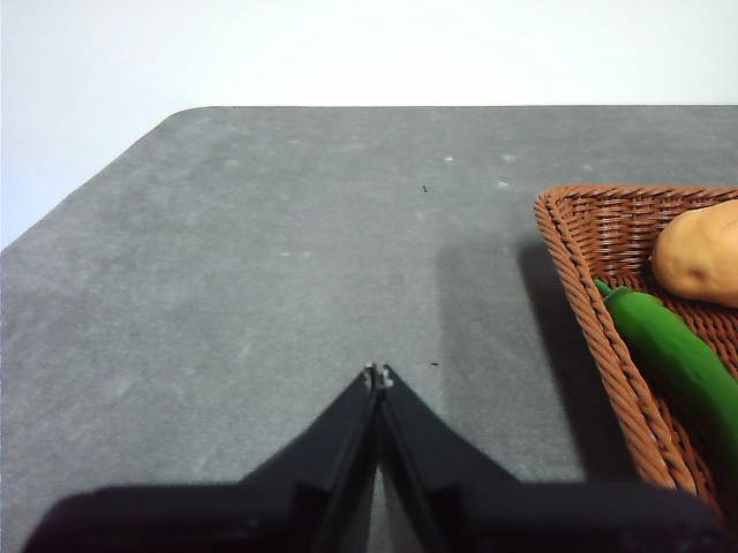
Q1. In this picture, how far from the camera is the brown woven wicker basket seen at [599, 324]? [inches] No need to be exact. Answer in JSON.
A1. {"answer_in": 9}

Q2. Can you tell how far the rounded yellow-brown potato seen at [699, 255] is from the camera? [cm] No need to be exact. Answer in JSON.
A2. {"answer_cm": 30}

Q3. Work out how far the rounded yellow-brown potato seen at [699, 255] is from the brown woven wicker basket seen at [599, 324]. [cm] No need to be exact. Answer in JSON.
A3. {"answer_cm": 11}

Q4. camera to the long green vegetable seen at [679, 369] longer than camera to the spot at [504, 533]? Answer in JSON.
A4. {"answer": true}

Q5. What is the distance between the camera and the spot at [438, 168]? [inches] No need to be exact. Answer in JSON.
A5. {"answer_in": 21}

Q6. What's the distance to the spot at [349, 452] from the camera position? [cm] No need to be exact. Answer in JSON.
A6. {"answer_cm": 9}

